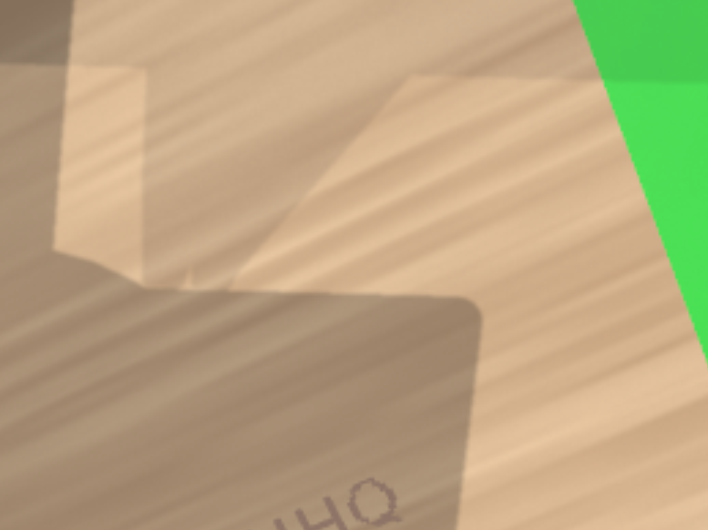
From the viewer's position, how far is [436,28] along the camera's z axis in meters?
0.195

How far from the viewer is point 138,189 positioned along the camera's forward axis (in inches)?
7.76

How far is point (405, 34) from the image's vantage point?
0.639ft

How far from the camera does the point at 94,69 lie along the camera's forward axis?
0.191m

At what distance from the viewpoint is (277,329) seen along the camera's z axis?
0.680ft

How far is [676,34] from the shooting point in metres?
0.200

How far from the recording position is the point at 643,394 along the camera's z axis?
0.219 metres
